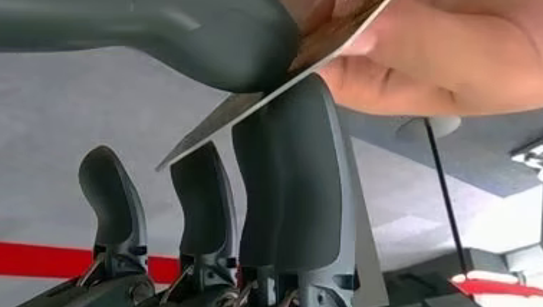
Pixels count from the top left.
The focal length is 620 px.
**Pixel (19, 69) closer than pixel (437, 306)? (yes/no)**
no

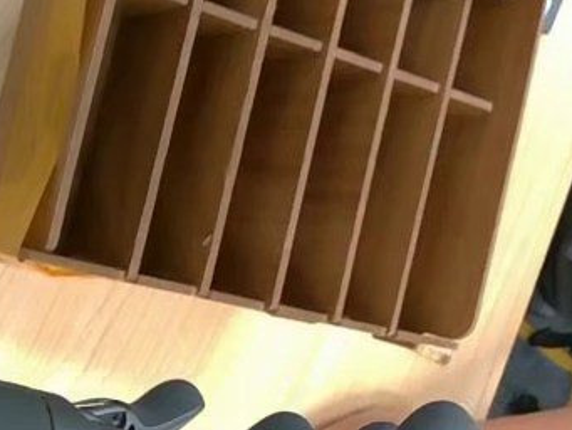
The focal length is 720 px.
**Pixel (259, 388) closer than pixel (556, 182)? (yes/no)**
yes

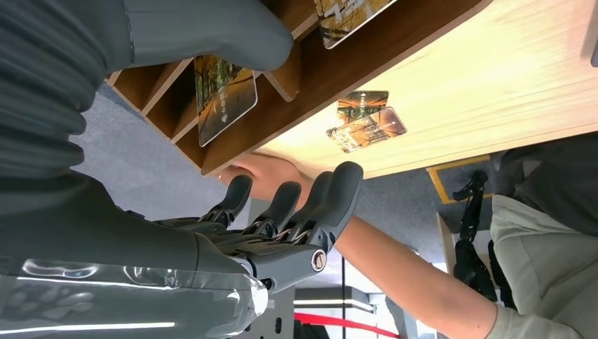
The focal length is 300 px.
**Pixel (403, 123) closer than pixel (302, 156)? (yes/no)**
yes

